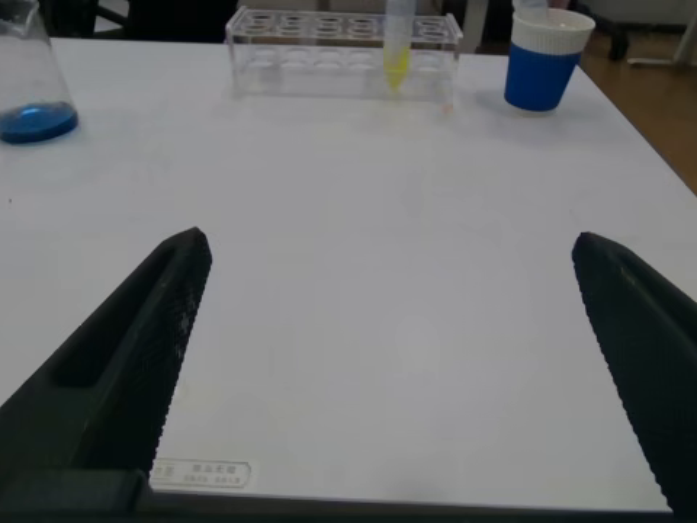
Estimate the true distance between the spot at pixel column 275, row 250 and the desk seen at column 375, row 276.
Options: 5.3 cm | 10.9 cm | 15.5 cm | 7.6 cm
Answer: 7.6 cm
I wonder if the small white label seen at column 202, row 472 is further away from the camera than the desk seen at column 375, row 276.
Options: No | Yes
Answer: No
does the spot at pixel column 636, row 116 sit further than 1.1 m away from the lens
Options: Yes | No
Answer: Yes
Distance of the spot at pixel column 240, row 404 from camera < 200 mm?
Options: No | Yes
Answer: No
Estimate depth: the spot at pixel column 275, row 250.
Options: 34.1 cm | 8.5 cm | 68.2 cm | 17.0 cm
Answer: 34.1 cm
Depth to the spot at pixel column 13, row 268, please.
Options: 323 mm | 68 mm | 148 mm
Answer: 323 mm
